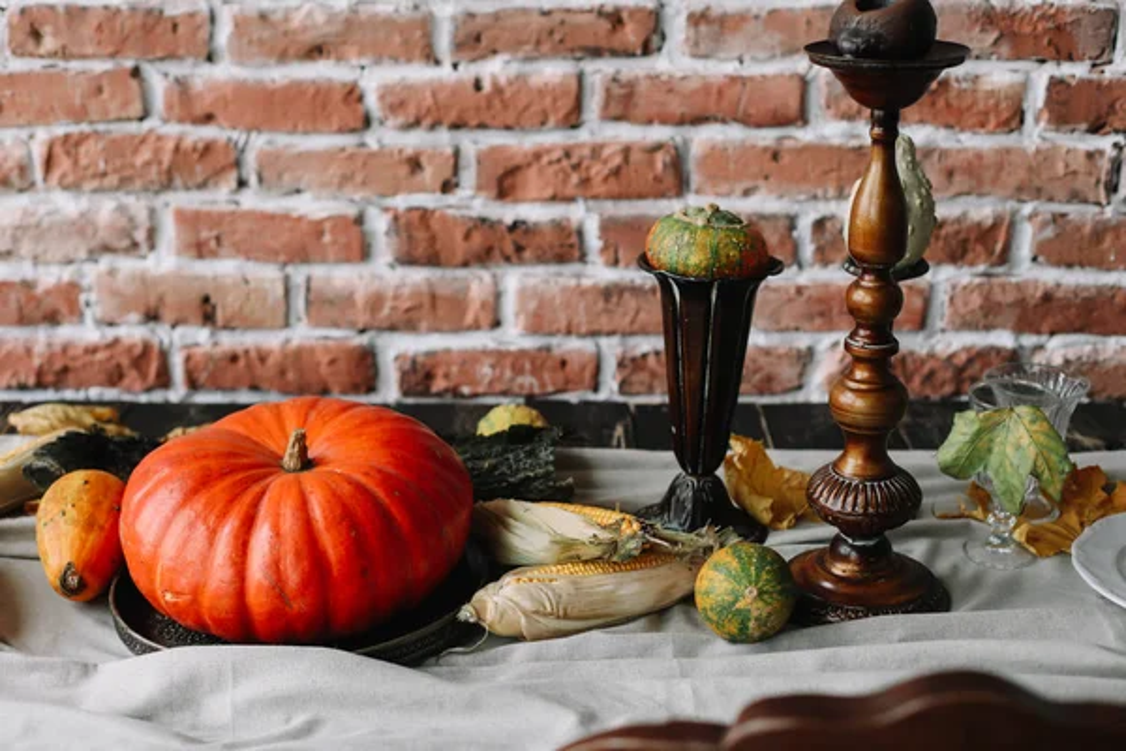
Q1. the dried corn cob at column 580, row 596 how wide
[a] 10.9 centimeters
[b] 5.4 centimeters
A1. [b]

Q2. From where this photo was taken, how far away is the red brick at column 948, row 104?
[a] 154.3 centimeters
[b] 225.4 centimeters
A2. [b]

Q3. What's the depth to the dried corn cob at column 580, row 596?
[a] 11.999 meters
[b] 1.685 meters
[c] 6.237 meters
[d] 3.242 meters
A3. [b]

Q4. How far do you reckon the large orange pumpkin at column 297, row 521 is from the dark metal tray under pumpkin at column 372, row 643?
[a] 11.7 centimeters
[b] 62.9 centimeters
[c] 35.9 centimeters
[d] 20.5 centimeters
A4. [a]

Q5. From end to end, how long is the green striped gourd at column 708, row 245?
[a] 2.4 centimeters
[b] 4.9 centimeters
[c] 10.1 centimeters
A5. [c]

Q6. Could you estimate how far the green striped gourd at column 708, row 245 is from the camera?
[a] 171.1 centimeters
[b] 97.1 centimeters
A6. [a]

